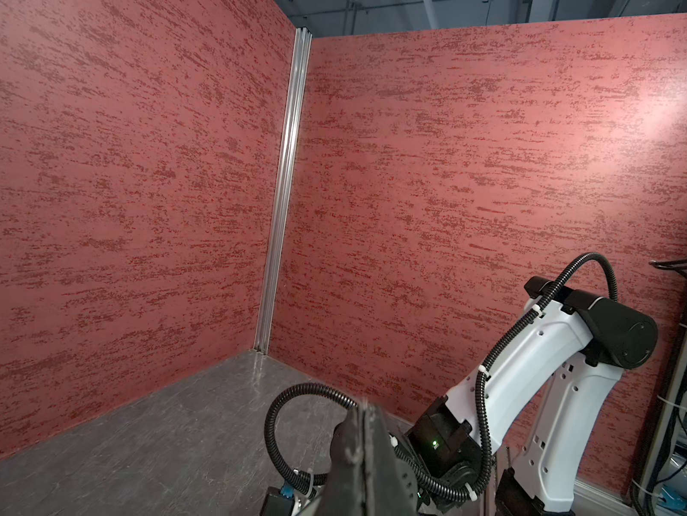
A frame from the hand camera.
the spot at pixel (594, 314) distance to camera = 299 mm
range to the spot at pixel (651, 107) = 541 mm
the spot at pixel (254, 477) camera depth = 521 mm
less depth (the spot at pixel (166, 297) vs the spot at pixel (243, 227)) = the spot at pixel (166, 297)
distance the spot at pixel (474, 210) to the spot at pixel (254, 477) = 696 mm
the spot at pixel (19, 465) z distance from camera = 489 mm
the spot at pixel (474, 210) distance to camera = 702 mm
